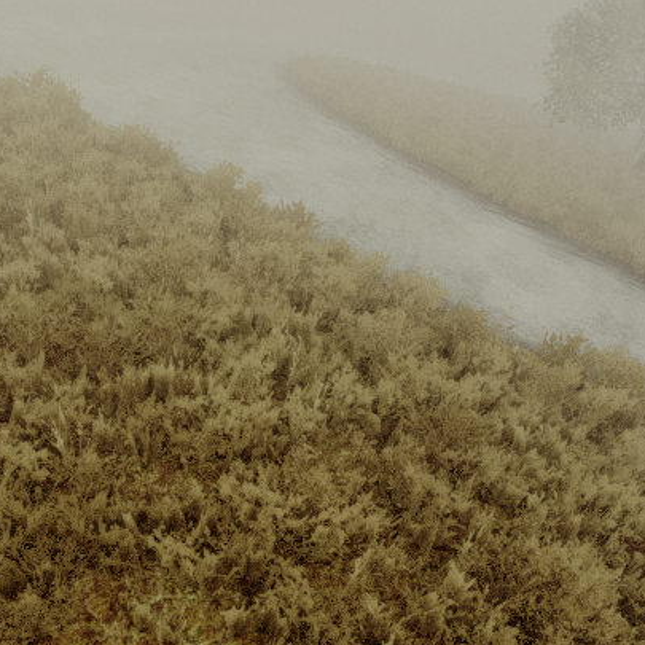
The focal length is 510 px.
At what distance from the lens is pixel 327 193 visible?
11.4 meters

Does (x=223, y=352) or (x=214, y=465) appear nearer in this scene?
(x=214, y=465)

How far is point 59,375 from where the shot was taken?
407cm

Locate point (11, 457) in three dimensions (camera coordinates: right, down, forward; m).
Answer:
(-1.97, 0.86, 3.05)

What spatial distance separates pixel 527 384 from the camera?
20.1 ft

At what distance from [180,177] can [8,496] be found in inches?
246

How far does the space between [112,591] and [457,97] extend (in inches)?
1167

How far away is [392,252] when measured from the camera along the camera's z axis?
30.9 feet

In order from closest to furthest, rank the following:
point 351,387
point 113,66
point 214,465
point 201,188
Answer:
point 214,465 → point 351,387 → point 201,188 → point 113,66

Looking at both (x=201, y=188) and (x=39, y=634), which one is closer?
(x=39, y=634)

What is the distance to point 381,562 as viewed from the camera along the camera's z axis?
3547 millimetres

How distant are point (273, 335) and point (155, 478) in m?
1.85

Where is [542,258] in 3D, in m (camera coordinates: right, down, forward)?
(4.75, -1.29, 11.63)

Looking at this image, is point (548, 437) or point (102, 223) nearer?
point (548, 437)

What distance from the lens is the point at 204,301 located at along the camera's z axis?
541 centimetres

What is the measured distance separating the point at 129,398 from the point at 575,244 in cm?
1198

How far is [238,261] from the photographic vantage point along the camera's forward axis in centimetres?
657

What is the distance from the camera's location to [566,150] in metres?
24.0

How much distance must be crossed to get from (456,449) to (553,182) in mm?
12862

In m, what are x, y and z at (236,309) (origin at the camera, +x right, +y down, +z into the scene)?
(-0.90, -0.10, 5.28)

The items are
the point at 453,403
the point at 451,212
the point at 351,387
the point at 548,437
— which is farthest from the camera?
the point at 451,212

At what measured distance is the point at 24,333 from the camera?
433 centimetres
